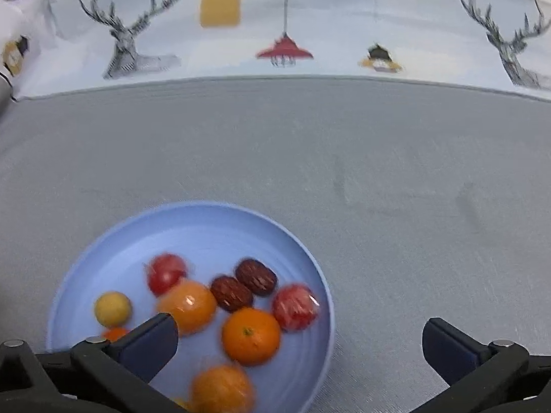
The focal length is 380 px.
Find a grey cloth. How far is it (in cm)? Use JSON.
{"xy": [544, 225], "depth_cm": 30.7}
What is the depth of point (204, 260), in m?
0.281
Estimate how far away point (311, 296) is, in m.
0.235
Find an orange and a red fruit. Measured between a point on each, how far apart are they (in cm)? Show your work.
Orange: at (251, 332), depth ≈ 21.8 cm
Red fruit: at (296, 307), depth ≈ 22.9 cm
Gap in the image plane ≈ 3.0 cm
Depth gap = 22.9 − 21.8 = 1.1 cm
Distance = √(gap in the image plane² + depth gap²) = √(3.0² + 1.1²) = 3.2 cm
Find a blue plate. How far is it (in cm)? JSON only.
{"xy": [212, 234], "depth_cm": 29.1}
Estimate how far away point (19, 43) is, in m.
0.437
